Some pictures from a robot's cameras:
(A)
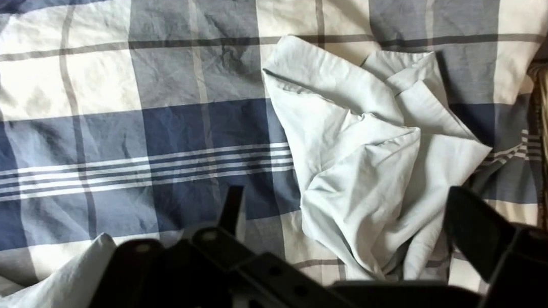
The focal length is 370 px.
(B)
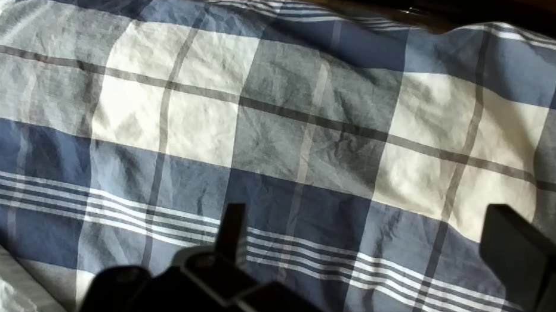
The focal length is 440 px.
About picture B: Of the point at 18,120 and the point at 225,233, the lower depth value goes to the point at 225,233.
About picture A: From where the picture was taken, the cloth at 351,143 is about 45.6 centimeters away.
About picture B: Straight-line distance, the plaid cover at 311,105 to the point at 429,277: 22.0 centimeters.
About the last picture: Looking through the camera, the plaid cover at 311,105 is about 45.3 centimeters away.
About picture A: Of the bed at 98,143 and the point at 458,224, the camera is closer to the point at 458,224.
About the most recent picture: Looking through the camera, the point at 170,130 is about 47.9 centimeters away.
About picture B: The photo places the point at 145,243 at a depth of 49.4 centimeters.
